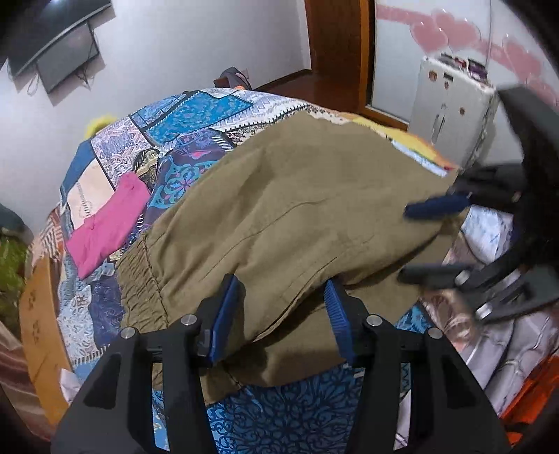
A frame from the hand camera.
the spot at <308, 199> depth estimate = 18.1 cm
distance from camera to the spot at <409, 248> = 14.8 cm
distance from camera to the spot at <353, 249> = 13.9 cm
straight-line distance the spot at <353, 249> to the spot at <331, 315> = 5.6 cm
